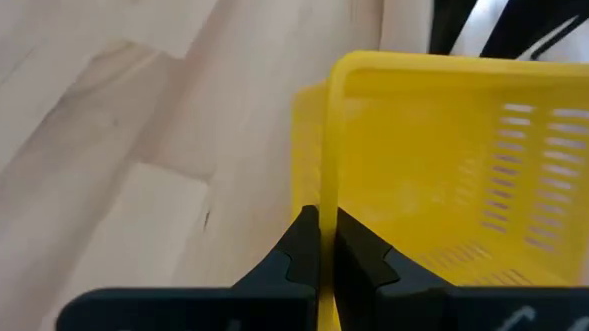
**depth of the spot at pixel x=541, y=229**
16.7 centimeters, roughly.

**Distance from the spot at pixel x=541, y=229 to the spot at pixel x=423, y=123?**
Best guess: 8.2 centimeters.

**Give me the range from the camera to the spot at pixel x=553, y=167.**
I'd estimate 16.4 centimeters.

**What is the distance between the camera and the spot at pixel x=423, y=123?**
17.1 centimeters from the camera.

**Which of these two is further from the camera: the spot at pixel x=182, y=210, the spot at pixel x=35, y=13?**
the spot at pixel x=35, y=13

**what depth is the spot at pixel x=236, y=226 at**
Around 17.7 centimeters.

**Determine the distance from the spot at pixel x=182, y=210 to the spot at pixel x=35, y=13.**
About 15.7 centimeters, straight-line.

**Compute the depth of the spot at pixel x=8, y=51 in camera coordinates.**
The depth is 18.3 centimeters.

